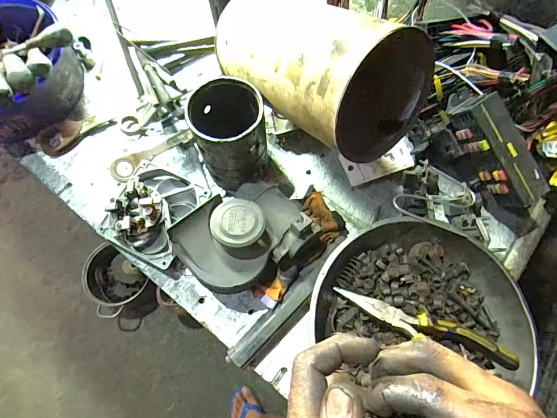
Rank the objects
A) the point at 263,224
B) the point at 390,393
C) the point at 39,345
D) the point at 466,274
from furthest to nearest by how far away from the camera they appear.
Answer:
1. the point at 39,345
2. the point at 466,274
3. the point at 263,224
4. the point at 390,393

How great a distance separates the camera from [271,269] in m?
0.42

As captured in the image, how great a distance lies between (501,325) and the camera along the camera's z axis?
0.41 m

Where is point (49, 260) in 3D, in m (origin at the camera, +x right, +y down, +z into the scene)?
(-0.930, 0.209, 1.387)

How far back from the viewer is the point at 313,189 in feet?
1.62

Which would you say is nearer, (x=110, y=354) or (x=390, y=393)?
(x=390, y=393)

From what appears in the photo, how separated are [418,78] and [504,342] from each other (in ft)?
1.07

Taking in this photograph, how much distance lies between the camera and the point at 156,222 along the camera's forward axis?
446mm

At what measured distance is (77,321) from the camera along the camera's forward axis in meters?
1.28

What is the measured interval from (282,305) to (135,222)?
21.1 cm

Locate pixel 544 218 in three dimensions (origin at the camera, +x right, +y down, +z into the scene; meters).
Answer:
(0.373, 0.013, 0.479)

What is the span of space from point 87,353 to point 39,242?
517 millimetres

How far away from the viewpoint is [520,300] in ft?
1.27

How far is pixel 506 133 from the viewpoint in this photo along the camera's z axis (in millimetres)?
396

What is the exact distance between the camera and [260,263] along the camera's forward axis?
391mm

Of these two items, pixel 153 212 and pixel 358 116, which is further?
pixel 153 212

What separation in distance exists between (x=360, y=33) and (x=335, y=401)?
278mm

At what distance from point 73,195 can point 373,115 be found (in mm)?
437

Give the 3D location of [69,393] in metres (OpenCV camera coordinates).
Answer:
(-0.729, 0.644, 1.187)

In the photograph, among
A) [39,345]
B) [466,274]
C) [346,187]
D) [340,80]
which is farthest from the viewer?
[39,345]

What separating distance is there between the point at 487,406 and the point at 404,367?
1.74 inches

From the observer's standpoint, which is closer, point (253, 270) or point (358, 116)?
point (358, 116)

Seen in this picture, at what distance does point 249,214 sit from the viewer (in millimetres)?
385
